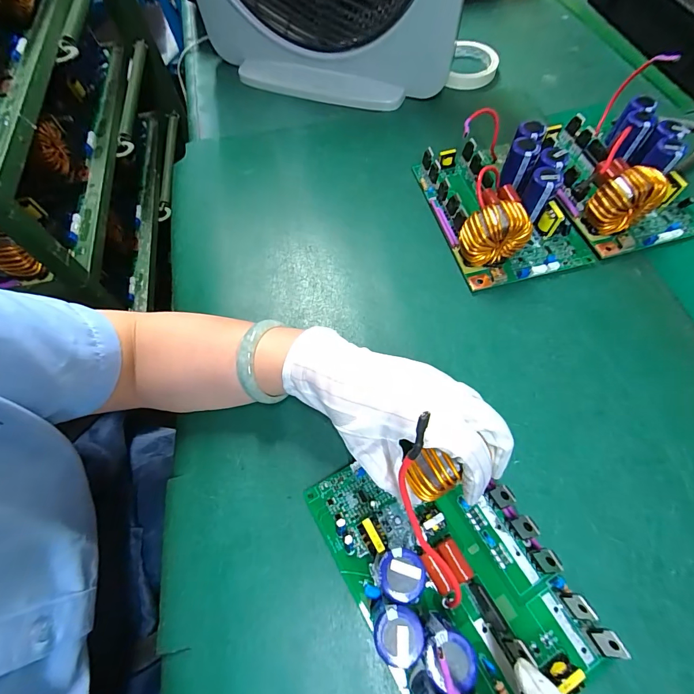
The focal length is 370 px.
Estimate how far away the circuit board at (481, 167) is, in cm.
40.3
